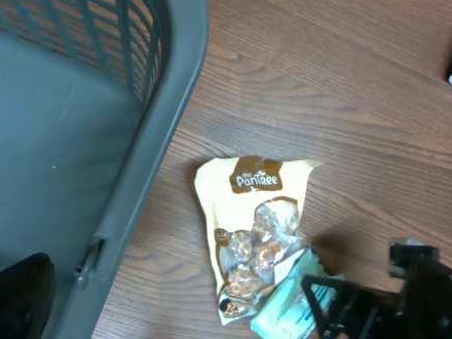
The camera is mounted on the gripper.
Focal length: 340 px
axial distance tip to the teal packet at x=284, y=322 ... 21 cm.
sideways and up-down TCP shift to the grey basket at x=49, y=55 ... 21 cm to the left, then 1 cm up.
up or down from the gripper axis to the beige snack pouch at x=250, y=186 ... Down.
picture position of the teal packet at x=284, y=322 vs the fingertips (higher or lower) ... Lower.
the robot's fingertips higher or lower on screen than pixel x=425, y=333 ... Higher.
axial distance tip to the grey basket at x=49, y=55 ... 33 cm.
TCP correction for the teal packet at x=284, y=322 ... 7 cm to the right, then 29 cm down.
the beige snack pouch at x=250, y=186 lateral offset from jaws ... 3 cm to the right.
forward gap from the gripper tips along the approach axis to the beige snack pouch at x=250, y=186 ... 27 cm.
